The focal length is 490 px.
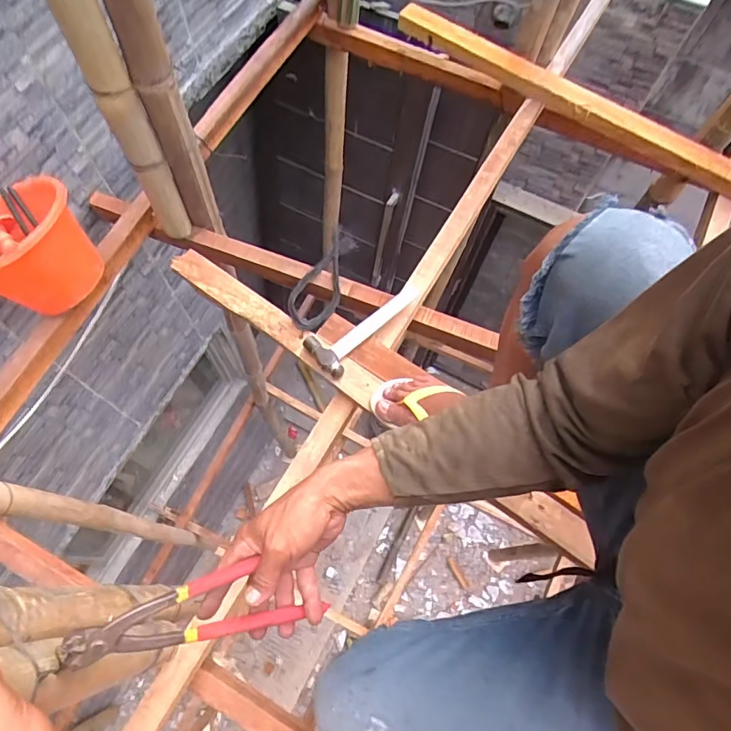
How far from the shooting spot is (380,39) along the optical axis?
2035mm

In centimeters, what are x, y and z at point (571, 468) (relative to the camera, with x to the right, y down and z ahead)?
(17.1, 8.6, 41.5)

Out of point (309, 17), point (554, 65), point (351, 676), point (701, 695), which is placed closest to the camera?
point (701, 695)

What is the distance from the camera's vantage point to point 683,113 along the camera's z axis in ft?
6.090

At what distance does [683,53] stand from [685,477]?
1.895 meters

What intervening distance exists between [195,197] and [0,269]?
0.422m

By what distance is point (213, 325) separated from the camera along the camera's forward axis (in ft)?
7.021

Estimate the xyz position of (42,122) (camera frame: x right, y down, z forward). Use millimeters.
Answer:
(-673, -503, 1013)

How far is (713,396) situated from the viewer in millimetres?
259

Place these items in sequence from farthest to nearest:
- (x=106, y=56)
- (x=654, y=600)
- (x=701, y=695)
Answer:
(x=106, y=56) > (x=654, y=600) > (x=701, y=695)

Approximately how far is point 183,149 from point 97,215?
0.417 meters

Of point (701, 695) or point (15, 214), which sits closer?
point (701, 695)

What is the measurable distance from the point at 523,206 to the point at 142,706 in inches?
92.15

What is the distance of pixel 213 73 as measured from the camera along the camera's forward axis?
4.916 ft

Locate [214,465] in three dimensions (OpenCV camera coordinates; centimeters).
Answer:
(-81.3, 54.4, 258.7)

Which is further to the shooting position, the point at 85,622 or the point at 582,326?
the point at 85,622

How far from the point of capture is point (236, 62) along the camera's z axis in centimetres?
155.6

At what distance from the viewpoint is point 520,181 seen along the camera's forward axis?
7.510 ft

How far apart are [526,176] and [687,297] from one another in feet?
7.180

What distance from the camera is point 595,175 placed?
2.280 meters

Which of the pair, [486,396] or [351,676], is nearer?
[486,396]

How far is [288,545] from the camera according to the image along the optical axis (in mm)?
422

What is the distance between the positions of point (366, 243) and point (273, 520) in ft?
8.108
